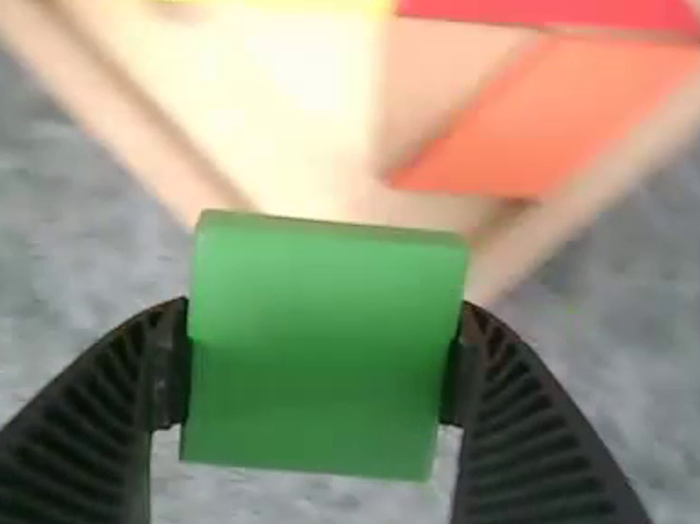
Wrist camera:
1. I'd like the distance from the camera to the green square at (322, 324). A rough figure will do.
12 cm.
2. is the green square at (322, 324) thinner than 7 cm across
Yep.
